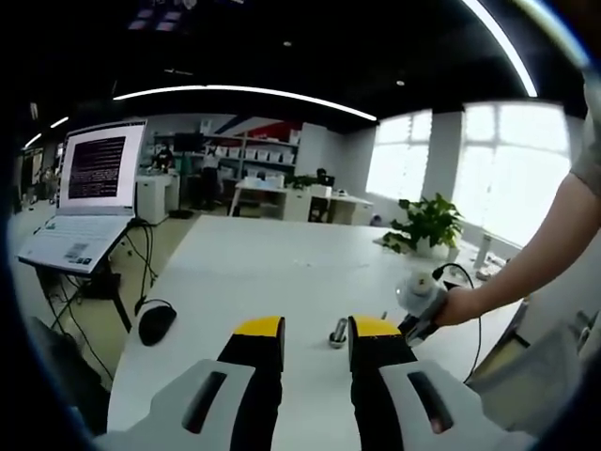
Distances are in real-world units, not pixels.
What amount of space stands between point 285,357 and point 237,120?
6123 millimetres

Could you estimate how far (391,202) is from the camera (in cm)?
374.3

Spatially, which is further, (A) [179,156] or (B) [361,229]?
(A) [179,156]

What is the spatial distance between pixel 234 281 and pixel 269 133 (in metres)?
5.650

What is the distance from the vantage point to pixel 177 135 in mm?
2924

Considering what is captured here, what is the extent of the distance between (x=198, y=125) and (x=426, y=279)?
6.346 metres

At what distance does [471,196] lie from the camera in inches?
79.91

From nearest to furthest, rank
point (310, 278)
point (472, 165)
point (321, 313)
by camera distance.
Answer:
point (321, 313), point (310, 278), point (472, 165)

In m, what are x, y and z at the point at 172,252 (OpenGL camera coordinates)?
(-1.814, -0.294, -2.074)

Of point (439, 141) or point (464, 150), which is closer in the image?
point (464, 150)

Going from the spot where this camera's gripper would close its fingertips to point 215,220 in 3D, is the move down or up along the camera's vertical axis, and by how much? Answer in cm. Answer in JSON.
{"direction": "up", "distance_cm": 10.1}

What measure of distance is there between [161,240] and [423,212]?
315.4 centimetres

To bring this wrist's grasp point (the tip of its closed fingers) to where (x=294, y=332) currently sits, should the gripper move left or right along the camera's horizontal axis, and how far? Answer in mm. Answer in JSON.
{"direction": "left", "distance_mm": 38}

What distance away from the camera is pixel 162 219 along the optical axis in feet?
9.470

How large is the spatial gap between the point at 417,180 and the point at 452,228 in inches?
100.18

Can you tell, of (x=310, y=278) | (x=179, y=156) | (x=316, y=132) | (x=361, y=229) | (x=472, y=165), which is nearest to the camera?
(x=310, y=278)

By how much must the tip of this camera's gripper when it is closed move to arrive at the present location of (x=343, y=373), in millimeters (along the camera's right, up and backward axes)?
(56, -207, -161)

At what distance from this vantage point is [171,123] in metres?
4.168

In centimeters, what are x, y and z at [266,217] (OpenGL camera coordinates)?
(-93.9, 23.6, -387.8)

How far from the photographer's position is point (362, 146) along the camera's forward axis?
16.039 ft

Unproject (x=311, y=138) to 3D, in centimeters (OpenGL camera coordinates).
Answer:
(-6.5, 269.7, -548.6)

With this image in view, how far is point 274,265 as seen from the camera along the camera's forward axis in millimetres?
659

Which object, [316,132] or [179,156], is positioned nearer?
[179,156]

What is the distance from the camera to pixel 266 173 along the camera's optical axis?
17.241ft

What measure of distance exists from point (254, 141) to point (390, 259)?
5269mm

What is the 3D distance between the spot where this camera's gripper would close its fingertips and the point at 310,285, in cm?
46.7

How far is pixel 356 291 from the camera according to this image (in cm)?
57.5
